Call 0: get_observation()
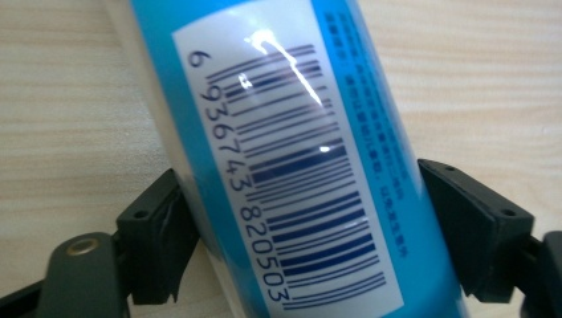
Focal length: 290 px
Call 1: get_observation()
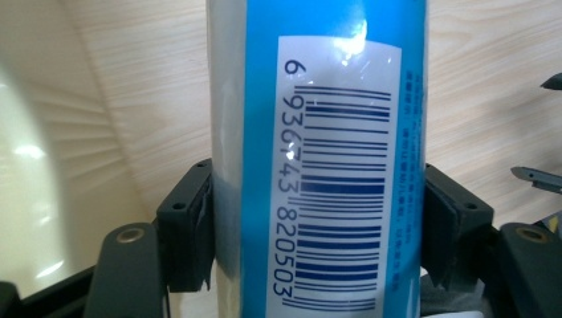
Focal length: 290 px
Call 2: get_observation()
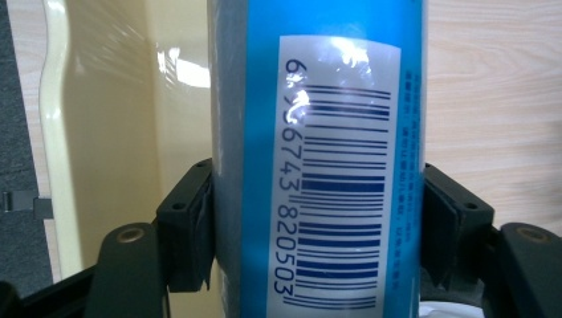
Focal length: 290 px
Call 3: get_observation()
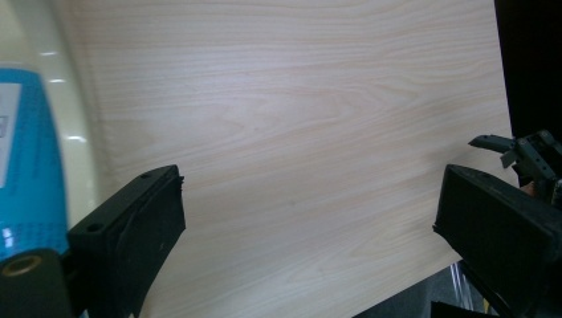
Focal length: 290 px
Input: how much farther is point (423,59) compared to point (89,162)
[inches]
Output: 10.7 inches more distance.
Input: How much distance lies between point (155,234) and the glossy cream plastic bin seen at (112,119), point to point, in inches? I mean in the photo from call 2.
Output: Looks like 6.6 inches.
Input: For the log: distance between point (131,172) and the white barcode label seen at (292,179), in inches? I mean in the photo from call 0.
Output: Roughly 2.6 inches.
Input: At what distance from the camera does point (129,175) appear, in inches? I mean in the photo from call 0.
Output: 3.8 inches, roughly.
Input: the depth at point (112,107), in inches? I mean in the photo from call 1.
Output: Depth: 9.2 inches.
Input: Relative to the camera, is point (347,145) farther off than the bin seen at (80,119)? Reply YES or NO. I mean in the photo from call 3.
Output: YES
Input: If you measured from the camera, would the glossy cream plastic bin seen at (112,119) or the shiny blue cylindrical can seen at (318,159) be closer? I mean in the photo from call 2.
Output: I'd say the shiny blue cylindrical can.
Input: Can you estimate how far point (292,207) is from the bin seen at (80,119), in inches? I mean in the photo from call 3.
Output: About 8.7 inches, straight-line.
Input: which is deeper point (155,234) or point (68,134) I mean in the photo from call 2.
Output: Point (68,134) is the more distant one.
